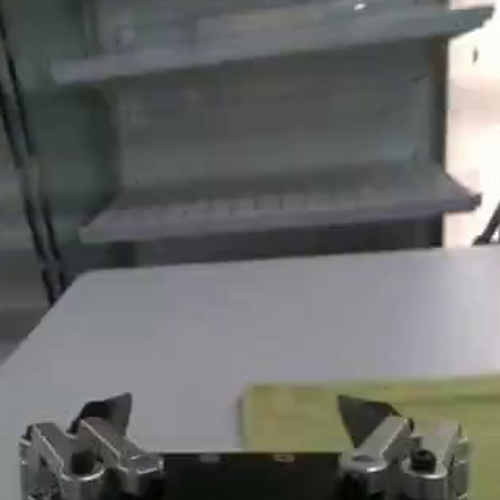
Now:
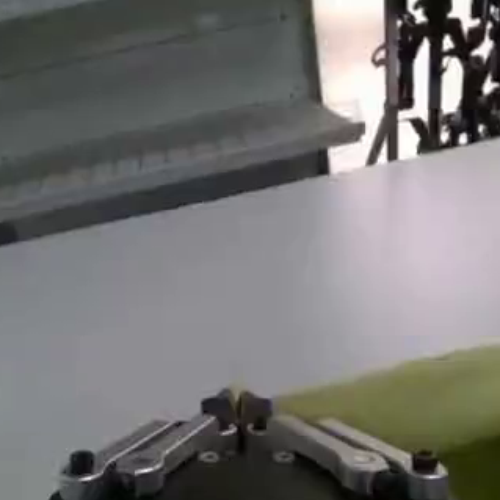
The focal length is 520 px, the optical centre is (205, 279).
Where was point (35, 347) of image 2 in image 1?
[139, 360]
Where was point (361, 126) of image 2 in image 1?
[478, 197]
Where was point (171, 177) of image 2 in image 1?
[283, 222]
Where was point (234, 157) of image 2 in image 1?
[345, 211]
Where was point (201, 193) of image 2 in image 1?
[310, 237]
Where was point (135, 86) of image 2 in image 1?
[264, 132]
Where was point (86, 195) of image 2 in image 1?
[203, 227]
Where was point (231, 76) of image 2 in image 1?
[357, 130]
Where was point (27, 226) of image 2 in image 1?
[147, 244]
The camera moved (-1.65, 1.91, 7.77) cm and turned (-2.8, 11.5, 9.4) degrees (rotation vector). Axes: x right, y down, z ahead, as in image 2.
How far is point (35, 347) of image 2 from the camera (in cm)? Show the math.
Same point in image 1: (139, 360)
Lens distortion: small
Without the rotation = (139, 360) rotated by (2.8, -11.5, -9.4) degrees = (43, 356)
Shift in y = 356 - 347 = 9 px, too small to triangulate
Depth ≈ 43.6 cm
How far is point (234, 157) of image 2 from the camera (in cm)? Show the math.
Same point in image 1: (345, 211)
Lens distortion: small
Without the rotation = (345, 211) rotated by (2.8, -11.5, -9.4) degrees = (224, 174)
Shift in y = 174 - 157 = 17 px
Pixels from centre = 174 - 279 = -105 px
Depth = (focal length * move down - pixels from centre * move ahead) / shift = (520 * 1.91 - (-105) * 7.77) / 17 = (993.2 - (-815.85)) / 17 = 1809.05 / 17 = 106.4 cm
